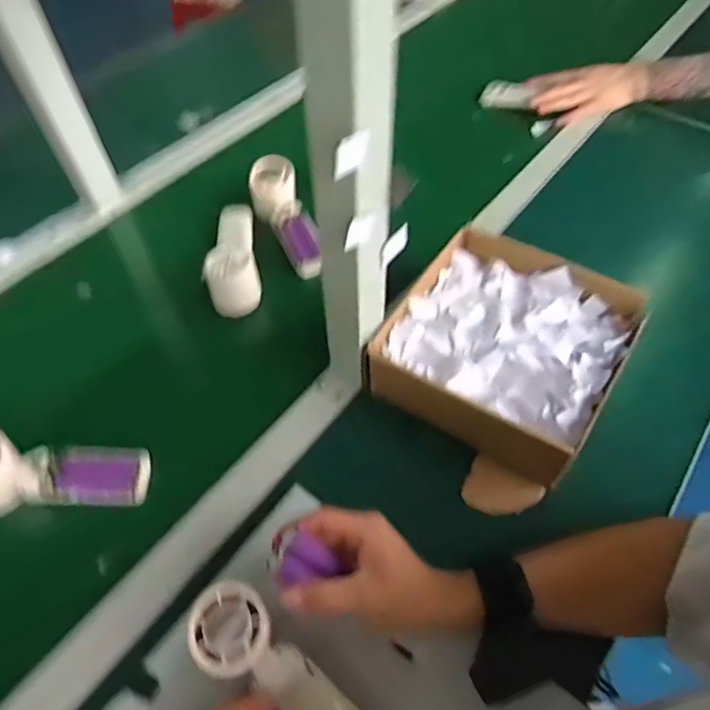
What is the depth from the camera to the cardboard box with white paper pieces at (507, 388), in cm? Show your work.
Edges: (586, 268), (466, 504)
Physical span across the line of sight ~ 26.4 cm
Span in pixels = sqrt((586 - 466)**2 + (504 - 268)**2) = 265 px
Focal length ~ 520 px
Distance from the camera = focal length * physical span / span in pixels = 520 * 26.4 / 265 = 51.8 cm
